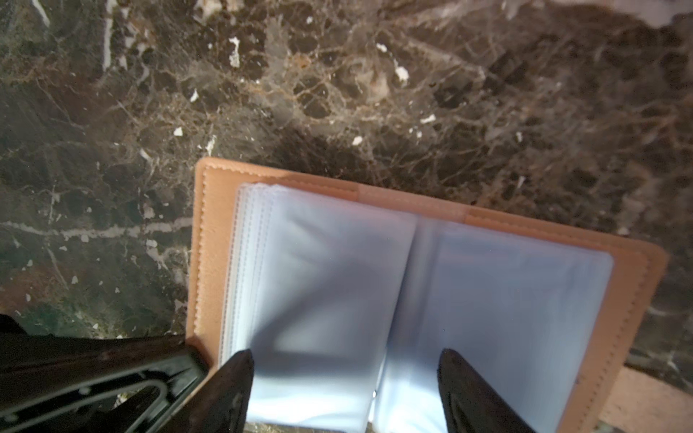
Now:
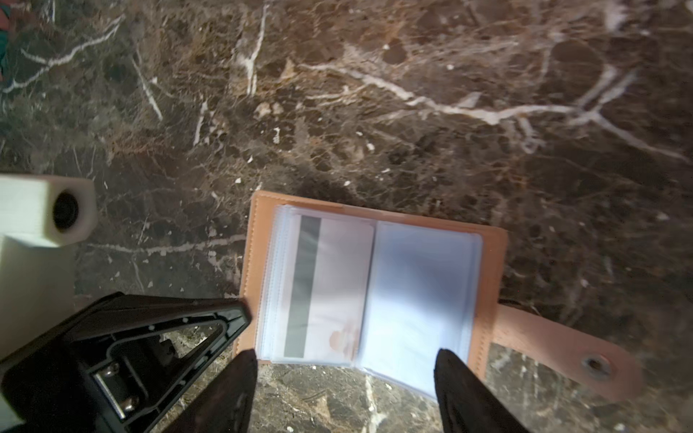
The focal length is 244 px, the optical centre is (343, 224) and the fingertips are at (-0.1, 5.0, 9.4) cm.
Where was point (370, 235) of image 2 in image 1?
[407, 241]
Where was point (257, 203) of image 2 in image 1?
[206, 180]
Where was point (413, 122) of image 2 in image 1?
[488, 23]
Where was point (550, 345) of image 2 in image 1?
out of view
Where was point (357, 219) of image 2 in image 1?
[384, 213]
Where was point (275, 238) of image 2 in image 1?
[240, 241]
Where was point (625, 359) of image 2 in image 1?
out of view
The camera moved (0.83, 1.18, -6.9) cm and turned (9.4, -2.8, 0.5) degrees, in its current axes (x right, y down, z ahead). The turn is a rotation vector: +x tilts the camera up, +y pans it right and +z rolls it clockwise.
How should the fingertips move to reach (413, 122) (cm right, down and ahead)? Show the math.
In image 1: (488, 23)
Lens distortion: small
Without the rotation = (488, 23) rotated by (-9.4, 2.8, -0.5) degrees = (486, 77)
Shift in x = 486 - 413 = 73 px
Pixels from centre = 486 - 343 = 143 px
Depth = (focal length × move right - pixels from centre × move ahead) / shift = (244 × 0.83 - 143 × (-6.9)) / 73 = (202.52 - (-986.7)) / 73 = 1189.22 / 73 = 16.3 cm
Right of the camera ≈ 4.7 cm
Down from the camera ≈ -6.4 cm
From the fingertips = (right, down, depth) - fingertips = (4.7, -6.4, 16.3) - (-0.1, 5.0, 9.4) = (4.8, -11.4, 6.9) cm
Is that point where the fingertips would close? no
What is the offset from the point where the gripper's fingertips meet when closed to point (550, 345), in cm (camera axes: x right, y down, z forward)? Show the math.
In image 1: out of view, so can't triangulate
Estimated depth ≈ 12.8 cm
Right of the camera ≈ 10.9 cm
Down from the camera ≈ 5.9 cm
From the fingertips = (right, down, depth) - fingertips = (10.9, 5.9, 12.8) - (-0.1, 5.0, 9.4) = (11.0, 0.9, 3.4) cm
Is that point where the fingertips would close? no
